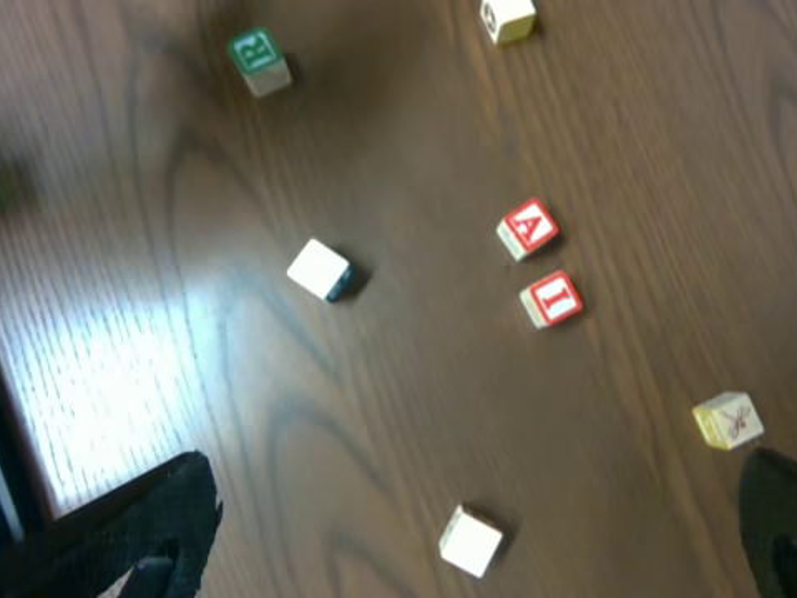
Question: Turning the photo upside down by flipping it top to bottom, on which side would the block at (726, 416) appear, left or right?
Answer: right

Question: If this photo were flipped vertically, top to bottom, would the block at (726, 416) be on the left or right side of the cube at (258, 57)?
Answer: right

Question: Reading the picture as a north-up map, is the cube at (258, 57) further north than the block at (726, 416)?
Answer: yes

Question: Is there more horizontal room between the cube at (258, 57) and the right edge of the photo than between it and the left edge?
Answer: yes

